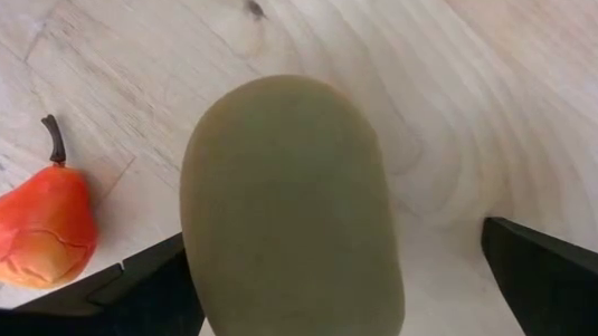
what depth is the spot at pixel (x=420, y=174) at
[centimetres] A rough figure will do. 10 cm.
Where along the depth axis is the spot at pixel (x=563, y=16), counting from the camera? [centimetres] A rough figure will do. 9 cm.
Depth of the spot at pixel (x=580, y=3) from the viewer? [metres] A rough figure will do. 0.08 m.
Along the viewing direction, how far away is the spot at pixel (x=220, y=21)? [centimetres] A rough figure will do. 10 cm.
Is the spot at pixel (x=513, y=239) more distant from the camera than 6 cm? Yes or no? Yes.
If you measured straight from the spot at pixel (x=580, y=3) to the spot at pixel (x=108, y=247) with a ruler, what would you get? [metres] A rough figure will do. 0.16 m.
